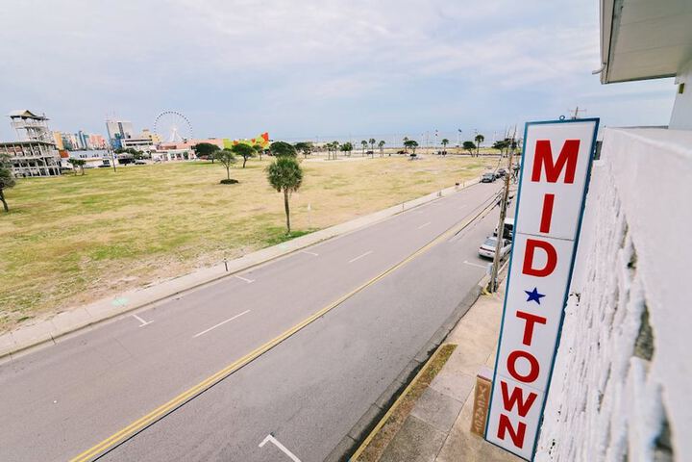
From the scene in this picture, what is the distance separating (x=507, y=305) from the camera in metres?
6.78

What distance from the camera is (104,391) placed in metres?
10.3

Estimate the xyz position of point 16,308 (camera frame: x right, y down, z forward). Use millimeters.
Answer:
(-15708, 3692, 15398)

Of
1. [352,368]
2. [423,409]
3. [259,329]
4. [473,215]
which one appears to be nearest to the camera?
[423,409]

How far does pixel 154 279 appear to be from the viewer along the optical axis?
18156mm

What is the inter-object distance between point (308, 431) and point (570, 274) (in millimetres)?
7487

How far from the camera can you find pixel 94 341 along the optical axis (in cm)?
1283

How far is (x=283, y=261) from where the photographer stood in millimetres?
20781

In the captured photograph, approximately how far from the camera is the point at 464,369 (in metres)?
10.7

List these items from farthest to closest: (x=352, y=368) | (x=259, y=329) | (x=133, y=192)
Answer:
1. (x=133, y=192)
2. (x=259, y=329)
3. (x=352, y=368)

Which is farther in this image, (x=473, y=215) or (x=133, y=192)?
(x=133, y=192)

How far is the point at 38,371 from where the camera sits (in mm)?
11234

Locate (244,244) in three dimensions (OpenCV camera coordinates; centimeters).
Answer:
(-753, 104, 2397)

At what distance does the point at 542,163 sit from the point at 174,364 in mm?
12553

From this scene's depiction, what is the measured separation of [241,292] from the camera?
54.1 ft

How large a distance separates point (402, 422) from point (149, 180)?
72734 millimetres

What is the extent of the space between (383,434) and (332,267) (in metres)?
11.5

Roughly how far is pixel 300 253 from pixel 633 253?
68.6ft

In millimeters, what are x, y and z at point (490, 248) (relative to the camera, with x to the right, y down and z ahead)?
(8797, 1081, 19625)

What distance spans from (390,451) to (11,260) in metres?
28.4

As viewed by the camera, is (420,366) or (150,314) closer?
(420,366)

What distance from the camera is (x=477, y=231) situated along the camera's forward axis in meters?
25.6

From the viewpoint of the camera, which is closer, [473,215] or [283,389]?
[283,389]
